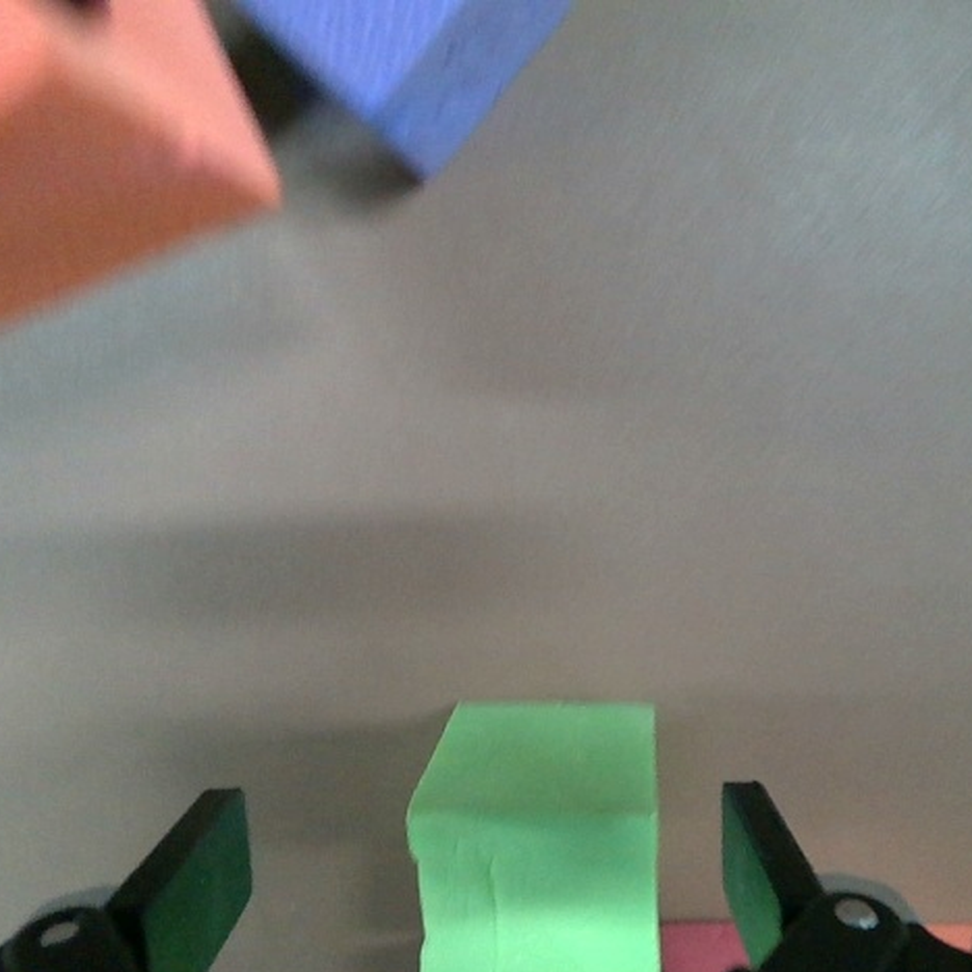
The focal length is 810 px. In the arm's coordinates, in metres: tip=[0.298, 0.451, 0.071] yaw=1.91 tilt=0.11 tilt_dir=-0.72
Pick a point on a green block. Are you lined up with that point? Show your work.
Green block: at (536, 844)
Going straight down, the gripper lands at: (527, 656)
Gap right in the image ≈ 0.008 m
Gap up in the image ≈ -0.022 m
Image right, in the arm's axes = (cos(yaw), sin(yaw)) = (cos(1.91), sin(1.91)) = (-0.333, 0.943)
Image up, in the arm's axes = (-sin(yaw), cos(yaw)) = (-0.943, -0.333)
Move = gap right × image right + gap up × image up = 0.008 × (-0.333, 0.943) + (-0.022) × (-0.943, -0.333) = (0.018, 0.015) m
Target = tip + move = (0.298, 0.451) + (0.018, 0.015) = (0.316, 0.466) m
Length of the move = √(0.018² + 0.015²) = 0.023 m
Lined up (within 0.02 m)? 0.023 ≥ 0.02, so no
